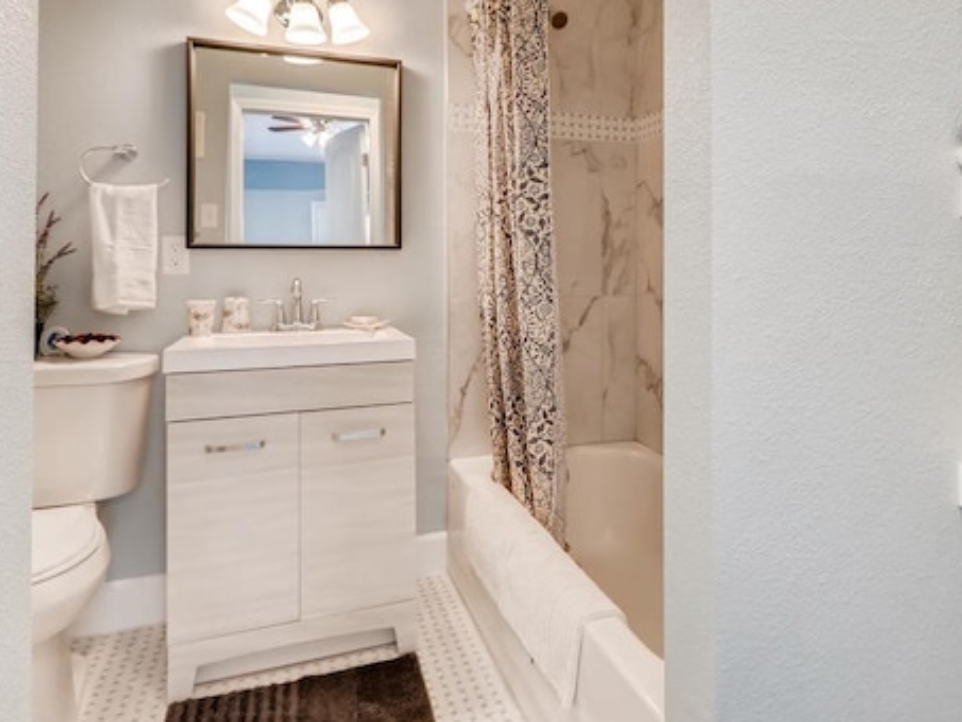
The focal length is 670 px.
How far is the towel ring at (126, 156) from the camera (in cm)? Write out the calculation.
Edges: (80, 176), (169, 179)
Physical size ≈ 28.0 cm
Apparent size = √((169 − 80)² + (179 − 176)²) = 89 px
Depth = focal length × physical size / apparent size = 670 × 28.0 / 89 = 210.8 cm
